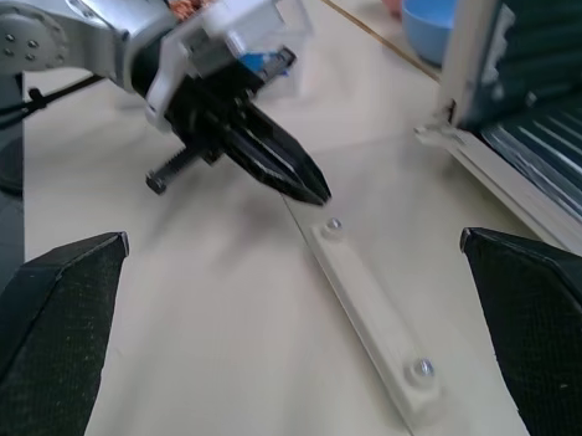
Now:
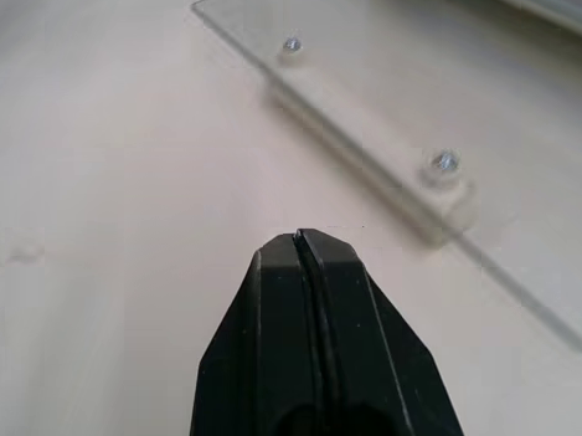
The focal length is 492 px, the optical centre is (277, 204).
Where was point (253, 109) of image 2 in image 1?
[294, 269]
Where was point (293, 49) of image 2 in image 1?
[335, 227]
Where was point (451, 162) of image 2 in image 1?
[429, 368]
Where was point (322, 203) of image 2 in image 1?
[325, 369]
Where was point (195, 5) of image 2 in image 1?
hidden
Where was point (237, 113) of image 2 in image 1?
[281, 269]
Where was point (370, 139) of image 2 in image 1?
[376, 326]
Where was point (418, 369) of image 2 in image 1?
on the gripper
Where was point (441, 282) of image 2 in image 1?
out of view
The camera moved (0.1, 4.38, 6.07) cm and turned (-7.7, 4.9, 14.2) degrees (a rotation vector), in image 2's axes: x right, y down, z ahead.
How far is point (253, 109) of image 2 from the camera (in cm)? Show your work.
In image 1: (294, 269)
Lens distortion: small
With the camera's turn undone = (294, 269) rotated by (7.7, -4.9, -14.2) degrees = (259, 202)
Shift in y = 202 − 109 = 93 px
Pixels from centre = 202 − 204 = -2 px
Depth = (focal length × move down − pixels from centre × move ahead) / shift = (492 × 4.38 − (-2) × 6.07) / 93 = (2154.96 − (-12.14)) / 93 = 2167.1 / 93 = 23.3 cm
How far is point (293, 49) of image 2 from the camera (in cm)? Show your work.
In image 1: (335, 227)
Lens distortion: small
With the camera's turn undone = (335, 227) rotated by (7.7, -4.9, -14.2) degrees = (289, 152)
Shift in y = 152 − 49 = 103 px
Pixels from centre = 152 − 204 = -52 px
Depth = (focal length × move down − pixels from centre × move ahead) / shift = (492 × 4.38 − (-52) × 6.07) / 103 = (2154.96 − (-315.64)) / 103 = 2470.6 / 103 = 24.0 cm
